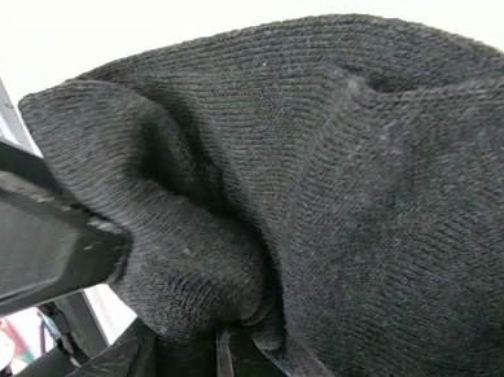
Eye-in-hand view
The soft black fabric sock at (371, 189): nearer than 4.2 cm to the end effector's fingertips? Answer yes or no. no
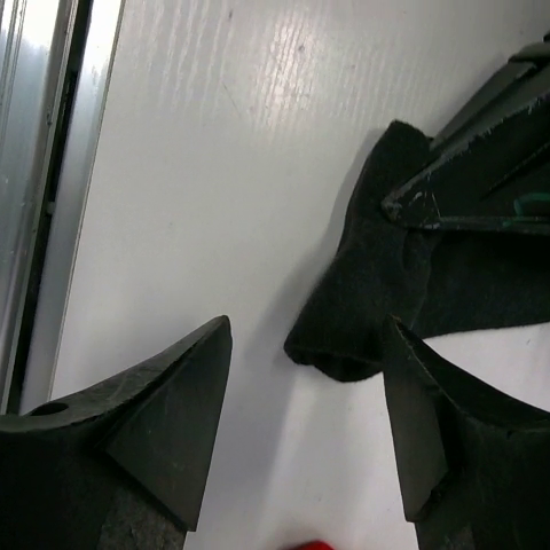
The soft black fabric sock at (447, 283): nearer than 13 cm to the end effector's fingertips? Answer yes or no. yes
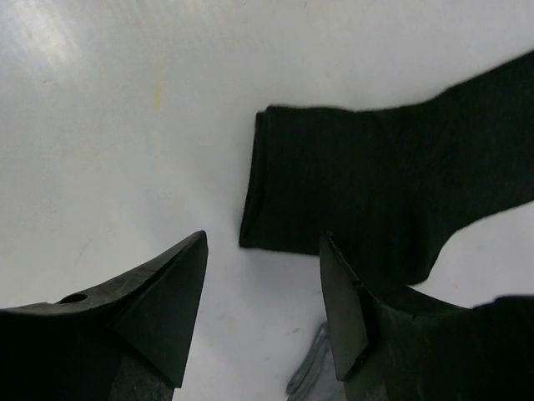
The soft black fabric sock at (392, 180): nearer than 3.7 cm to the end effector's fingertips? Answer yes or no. no
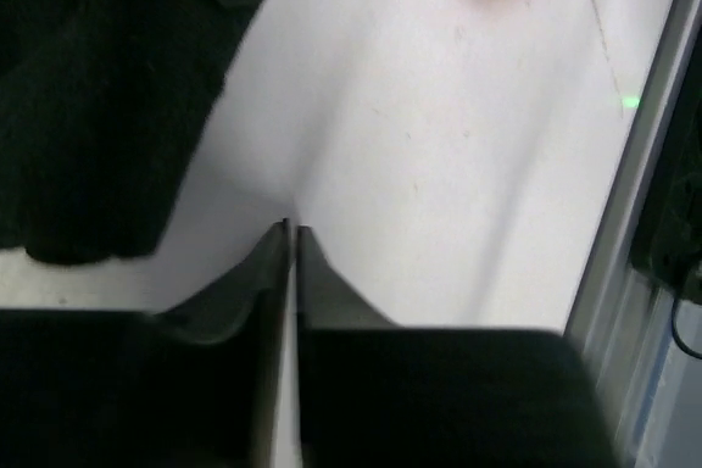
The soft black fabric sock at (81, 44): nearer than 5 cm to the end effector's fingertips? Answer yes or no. no
